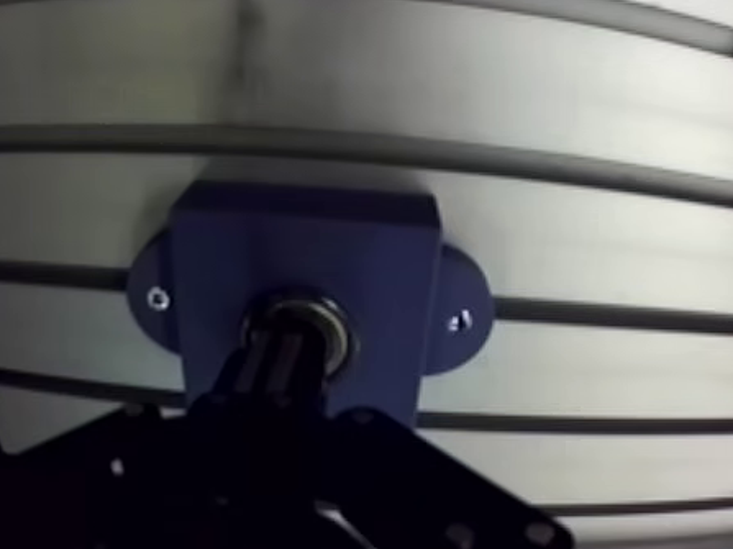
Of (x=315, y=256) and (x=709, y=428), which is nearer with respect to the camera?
(x=315, y=256)

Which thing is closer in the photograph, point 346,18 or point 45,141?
point 346,18

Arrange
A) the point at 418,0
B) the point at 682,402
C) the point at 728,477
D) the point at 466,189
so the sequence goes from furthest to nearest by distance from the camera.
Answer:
the point at 728,477, the point at 682,402, the point at 466,189, the point at 418,0

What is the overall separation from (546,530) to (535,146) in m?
0.119

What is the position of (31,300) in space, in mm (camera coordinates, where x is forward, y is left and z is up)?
(210, 125, -9)

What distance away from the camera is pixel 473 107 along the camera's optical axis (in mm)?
175

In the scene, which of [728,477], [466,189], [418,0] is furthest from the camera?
[728,477]

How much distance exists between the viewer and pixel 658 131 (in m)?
0.175

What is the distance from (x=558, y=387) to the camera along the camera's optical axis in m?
0.220

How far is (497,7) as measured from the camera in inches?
6.49

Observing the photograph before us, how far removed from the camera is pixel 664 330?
0.687 ft

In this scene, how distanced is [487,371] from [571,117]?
3.66 inches

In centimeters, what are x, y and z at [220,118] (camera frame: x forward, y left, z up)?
(17.8, 4.3, 4.6)

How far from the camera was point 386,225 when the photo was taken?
167 millimetres

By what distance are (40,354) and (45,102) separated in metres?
0.100

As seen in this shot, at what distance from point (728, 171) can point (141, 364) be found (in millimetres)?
216

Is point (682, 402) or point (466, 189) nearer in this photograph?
point (466, 189)

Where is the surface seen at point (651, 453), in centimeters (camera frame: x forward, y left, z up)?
(23.5, -11.9, -7.4)

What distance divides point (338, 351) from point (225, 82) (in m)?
0.084

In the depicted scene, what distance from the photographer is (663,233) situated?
0.627 ft

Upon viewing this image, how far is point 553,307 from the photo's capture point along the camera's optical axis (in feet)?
0.696

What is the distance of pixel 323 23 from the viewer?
0.165m

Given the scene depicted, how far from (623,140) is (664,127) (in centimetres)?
1.4
